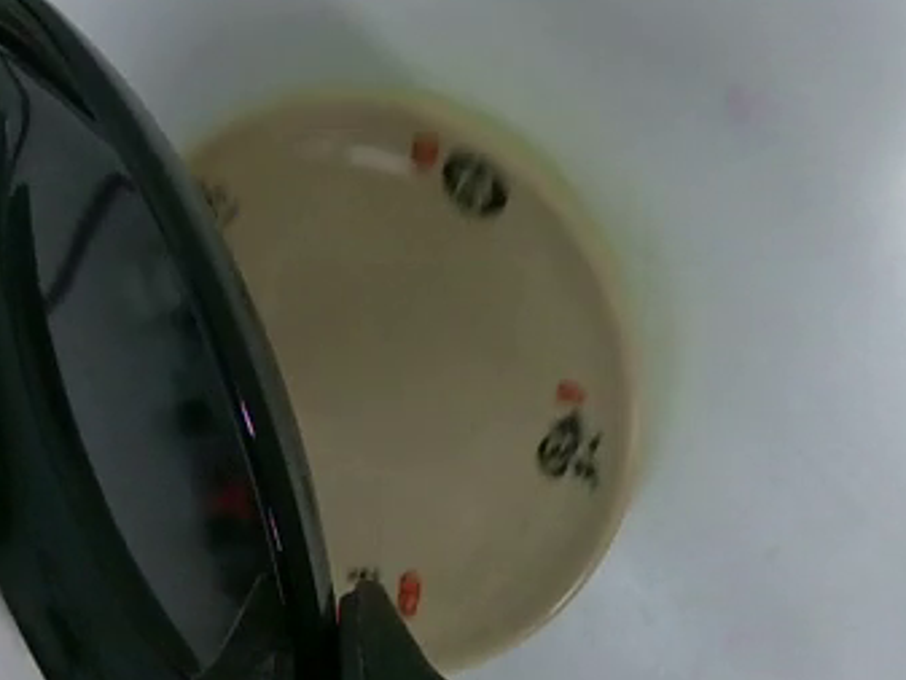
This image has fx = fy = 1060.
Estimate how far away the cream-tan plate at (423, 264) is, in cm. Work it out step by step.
True size ≈ 13.6 cm
Edge pixels: (360, 95), (541, 622)
Size in the image = √((541 − 360)² + (622 − 95)²) = 557 px
Depth = focal length × true size / size in the image = 1060 × 13.6 / 557 = 25.9 cm
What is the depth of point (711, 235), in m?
0.239
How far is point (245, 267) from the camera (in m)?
0.278
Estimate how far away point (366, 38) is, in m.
0.259
